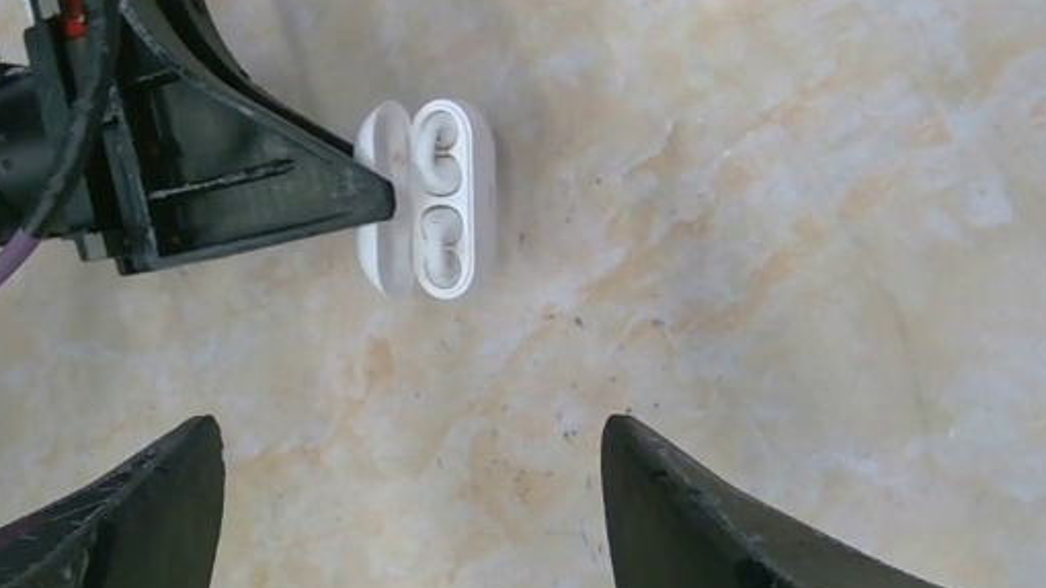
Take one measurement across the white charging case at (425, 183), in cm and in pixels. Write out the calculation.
Real size ≈ 6.2 cm
Edge pixels: (423, 107), (428, 292)
Size in pixels = √((428 - 423)² + (292 - 107)²) = 185 px
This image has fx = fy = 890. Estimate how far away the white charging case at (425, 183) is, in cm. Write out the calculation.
Distance from the camera = focal length × real size / size in pixels = 890 × 6.2 / 185 = 29.8 cm
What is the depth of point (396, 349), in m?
0.367
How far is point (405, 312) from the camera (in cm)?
36.7
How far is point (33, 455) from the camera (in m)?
0.479
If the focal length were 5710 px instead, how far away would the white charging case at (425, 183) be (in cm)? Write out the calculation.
Distance from the camera = focal length × real size / size in pixels = 5710 × 6.2 / 185 = 191.4 cm
